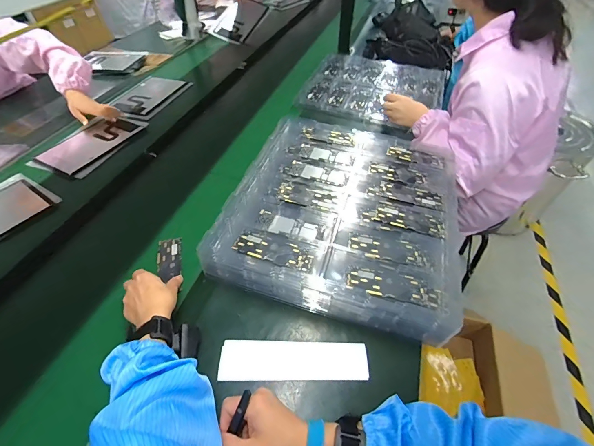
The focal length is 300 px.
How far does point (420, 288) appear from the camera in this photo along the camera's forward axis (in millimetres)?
471

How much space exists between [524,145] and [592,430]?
110.0 cm

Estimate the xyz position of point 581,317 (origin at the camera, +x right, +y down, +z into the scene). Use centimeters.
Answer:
(120.7, 40.1, 127.8)

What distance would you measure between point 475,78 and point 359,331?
58.3 centimetres

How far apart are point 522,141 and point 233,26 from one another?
4.102ft

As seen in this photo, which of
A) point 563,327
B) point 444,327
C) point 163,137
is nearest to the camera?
point 444,327

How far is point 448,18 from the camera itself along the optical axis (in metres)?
2.092

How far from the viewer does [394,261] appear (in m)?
0.507

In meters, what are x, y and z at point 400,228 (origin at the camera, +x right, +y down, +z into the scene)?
(0.187, 0.010, 0.543)

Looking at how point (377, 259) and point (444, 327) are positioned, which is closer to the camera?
point (444, 327)

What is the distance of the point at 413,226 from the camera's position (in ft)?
1.789

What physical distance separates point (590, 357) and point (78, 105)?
2025mm

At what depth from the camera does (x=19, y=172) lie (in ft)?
2.507

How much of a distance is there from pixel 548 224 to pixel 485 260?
388mm

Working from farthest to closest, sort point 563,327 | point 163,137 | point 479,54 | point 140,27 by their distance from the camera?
point 140,27
point 563,327
point 163,137
point 479,54

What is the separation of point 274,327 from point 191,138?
25.74 inches

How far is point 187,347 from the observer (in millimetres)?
426

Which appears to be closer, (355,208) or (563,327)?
(355,208)

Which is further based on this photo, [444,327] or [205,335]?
[205,335]

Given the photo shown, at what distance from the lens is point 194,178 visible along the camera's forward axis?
0.880 m

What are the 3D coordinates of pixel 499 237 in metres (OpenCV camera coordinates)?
(1.060, 0.076, 1.573)

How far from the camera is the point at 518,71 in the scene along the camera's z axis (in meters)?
0.628

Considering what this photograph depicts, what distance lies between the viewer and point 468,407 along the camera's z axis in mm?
374
